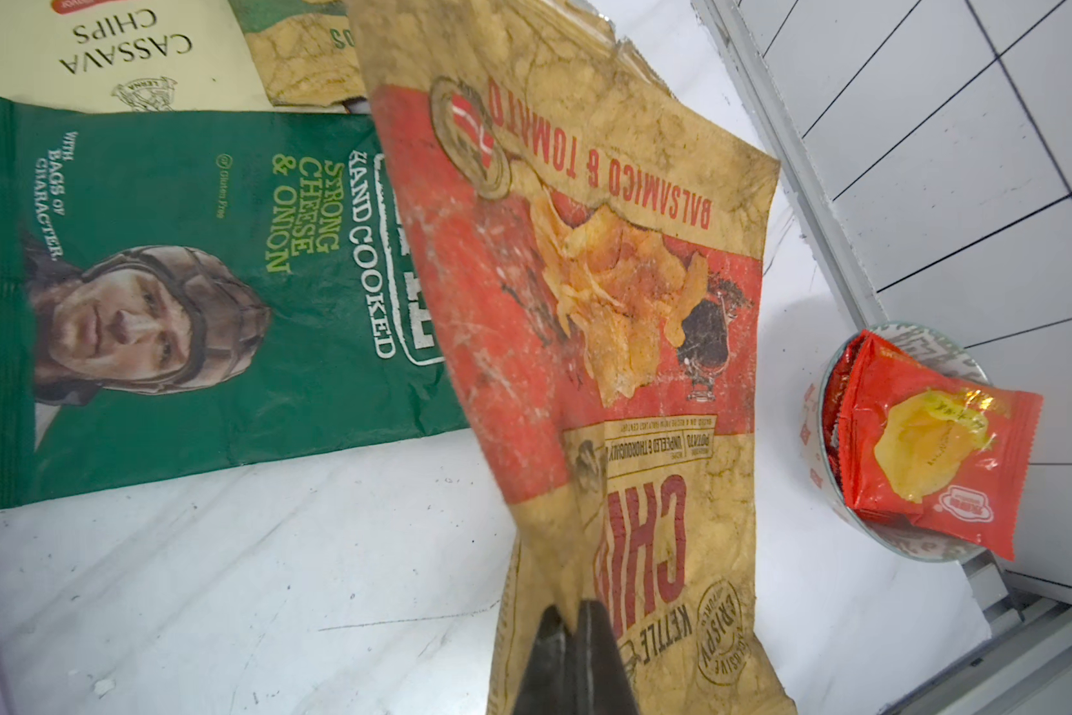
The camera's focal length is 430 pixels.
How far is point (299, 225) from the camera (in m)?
0.24
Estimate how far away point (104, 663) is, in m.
0.20
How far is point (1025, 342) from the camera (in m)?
0.27
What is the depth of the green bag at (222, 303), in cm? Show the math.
Actual size ≈ 18.7 cm
Edges: (220, 112), (225, 466)
Size in the image = √((225 - 220)² + (466 - 112)²) = 354 px
Depth = focal length × actual size / size in the image = 430 × 18.7 / 354 = 22.7 cm
